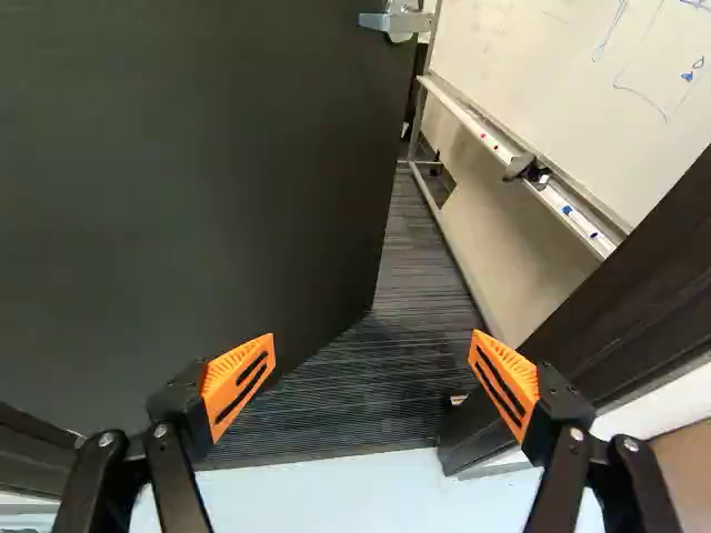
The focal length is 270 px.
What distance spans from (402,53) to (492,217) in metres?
0.848

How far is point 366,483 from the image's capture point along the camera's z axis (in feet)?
2.401

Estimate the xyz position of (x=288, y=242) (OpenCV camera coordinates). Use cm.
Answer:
(-18.0, -8.2, 63.0)

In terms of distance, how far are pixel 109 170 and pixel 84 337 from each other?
0.284 metres

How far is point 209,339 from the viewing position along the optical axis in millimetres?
626

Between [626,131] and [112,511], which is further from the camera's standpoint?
[626,131]

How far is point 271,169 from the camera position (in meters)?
0.497

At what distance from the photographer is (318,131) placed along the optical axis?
52.0 centimetres

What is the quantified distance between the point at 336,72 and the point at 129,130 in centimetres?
34.2

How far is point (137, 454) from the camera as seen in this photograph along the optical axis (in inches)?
3.90

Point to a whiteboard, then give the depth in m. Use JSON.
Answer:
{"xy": [557, 67], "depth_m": 0.742}

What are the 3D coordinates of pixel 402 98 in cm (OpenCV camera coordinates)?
(9.2, -42.5, 62.7)

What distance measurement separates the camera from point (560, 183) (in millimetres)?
756

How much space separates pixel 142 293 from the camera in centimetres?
45.5

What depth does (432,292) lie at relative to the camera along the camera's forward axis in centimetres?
130.7

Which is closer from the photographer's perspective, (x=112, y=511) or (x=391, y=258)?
(x=112, y=511)

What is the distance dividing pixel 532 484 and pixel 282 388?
0.836 meters

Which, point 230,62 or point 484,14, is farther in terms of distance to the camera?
point 484,14
